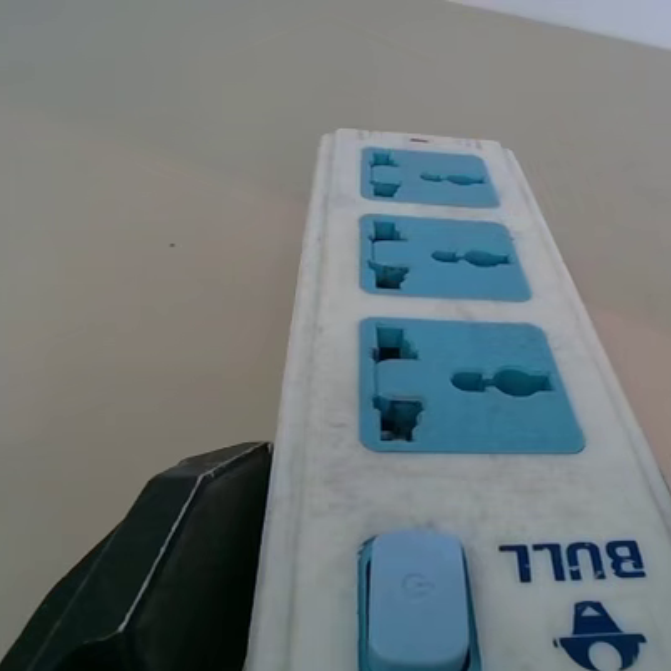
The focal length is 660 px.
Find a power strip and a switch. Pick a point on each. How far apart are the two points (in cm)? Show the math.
Power strip: at (474, 529), depth ~ 7.9 cm
Switch: at (419, 633), depth ~ 6.6 cm
Difference across the image ~ 1.0 cm
Depth difference = 7.9 - 6.6 = 1.3 cm
Total distance = sqrt(difference across the image**2 + depth difference**2) = sqrt(1.0**2 + 1.3**2) = 1.6 cm
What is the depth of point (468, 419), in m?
0.093
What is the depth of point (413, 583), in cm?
7.0
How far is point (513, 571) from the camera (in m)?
0.075
